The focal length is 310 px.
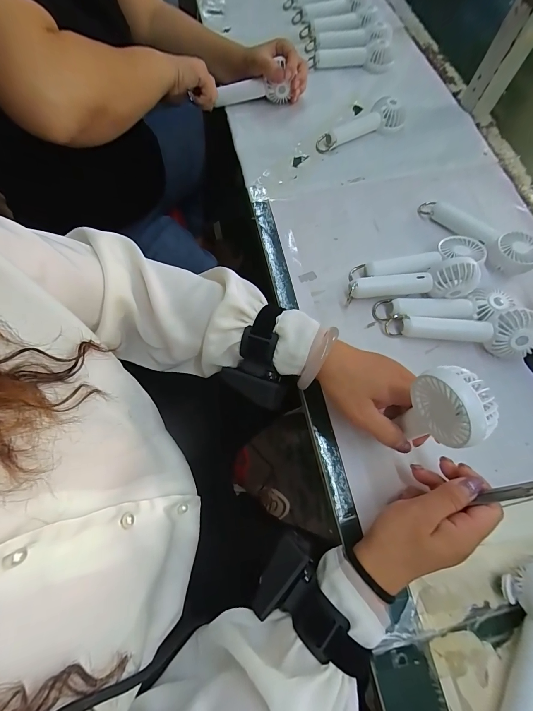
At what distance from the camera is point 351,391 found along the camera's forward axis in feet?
0.895

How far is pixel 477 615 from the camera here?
11.08 inches

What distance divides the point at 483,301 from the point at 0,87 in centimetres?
54.5

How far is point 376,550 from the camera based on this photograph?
0.254m

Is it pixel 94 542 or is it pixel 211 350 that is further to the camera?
pixel 211 350

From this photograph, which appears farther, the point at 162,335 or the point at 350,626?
the point at 162,335

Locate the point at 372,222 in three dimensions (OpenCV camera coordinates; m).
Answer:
(0.155, -0.194, 0.451)

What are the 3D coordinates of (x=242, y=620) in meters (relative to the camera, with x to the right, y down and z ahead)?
(-0.021, 0.238, 0.277)

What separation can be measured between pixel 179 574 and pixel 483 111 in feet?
2.613

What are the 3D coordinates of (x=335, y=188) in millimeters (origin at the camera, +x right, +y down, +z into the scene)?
(105, -254, 471)

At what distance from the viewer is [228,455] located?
547 mm

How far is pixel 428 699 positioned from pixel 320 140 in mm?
677

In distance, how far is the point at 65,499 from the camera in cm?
19.0

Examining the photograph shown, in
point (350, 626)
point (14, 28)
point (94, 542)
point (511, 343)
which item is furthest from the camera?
point (511, 343)

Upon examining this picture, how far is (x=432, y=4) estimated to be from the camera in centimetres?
67.8

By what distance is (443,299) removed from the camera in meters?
0.381

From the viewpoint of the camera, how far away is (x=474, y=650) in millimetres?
271

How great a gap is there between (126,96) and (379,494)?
0.505 m

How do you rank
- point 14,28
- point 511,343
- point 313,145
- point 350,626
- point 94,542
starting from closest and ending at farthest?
point 94,542, point 350,626, point 14,28, point 511,343, point 313,145

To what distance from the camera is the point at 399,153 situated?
1.646 feet

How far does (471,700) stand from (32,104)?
0.652 m

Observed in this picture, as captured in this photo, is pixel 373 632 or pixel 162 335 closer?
pixel 373 632

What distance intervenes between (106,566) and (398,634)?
0.260 metres
